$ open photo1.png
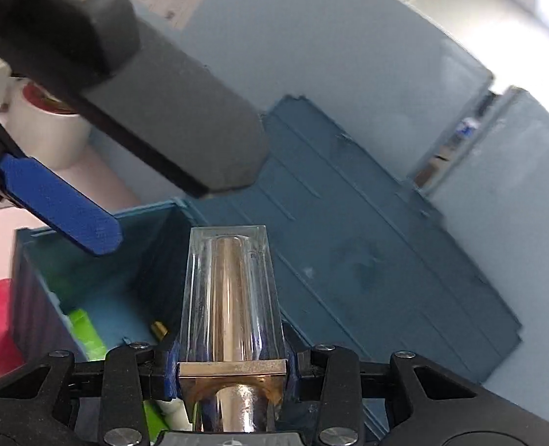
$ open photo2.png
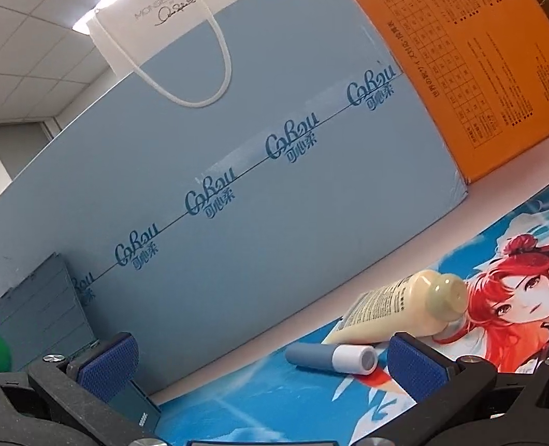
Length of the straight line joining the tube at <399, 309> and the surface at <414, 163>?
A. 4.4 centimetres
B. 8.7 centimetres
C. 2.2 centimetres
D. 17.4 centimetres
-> D. 17.4 centimetres
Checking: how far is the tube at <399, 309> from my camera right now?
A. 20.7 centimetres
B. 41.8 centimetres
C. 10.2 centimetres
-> A. 20.7 centimetres
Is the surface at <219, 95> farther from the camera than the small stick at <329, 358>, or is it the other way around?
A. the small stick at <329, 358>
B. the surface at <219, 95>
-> B. the surface at <219, 95>
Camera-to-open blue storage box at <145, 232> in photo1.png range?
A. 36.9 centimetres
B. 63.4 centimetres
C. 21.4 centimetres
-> C. 21.4 centimetres
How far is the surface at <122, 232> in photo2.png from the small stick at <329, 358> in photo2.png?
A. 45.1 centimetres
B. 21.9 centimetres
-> B. 21.9 centimetres
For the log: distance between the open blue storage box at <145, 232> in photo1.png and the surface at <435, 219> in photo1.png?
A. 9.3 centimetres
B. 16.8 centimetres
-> B. 16.8 centimetres
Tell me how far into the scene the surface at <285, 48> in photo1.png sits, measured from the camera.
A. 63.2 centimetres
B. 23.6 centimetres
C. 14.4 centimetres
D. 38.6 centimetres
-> B. 23.6 centimetres
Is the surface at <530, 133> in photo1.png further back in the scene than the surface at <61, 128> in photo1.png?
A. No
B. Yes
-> A. No
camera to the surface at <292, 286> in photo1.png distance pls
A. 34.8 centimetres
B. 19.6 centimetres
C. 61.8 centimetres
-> B. 19.6 centimetres
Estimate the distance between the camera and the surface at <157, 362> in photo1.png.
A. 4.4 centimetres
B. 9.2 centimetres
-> B. 9.2 centimetres
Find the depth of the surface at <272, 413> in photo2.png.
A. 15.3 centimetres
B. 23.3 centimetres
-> B. 23.3 centimetres
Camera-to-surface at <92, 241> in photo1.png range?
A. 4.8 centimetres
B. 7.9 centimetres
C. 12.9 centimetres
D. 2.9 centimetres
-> C. 12.9 centimetres
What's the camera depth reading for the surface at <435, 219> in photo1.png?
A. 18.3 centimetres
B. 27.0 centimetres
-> A. 18.3 centimetres
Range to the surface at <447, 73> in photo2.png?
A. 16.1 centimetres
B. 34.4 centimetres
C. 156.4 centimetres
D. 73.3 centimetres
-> B. 34.4 centimetres
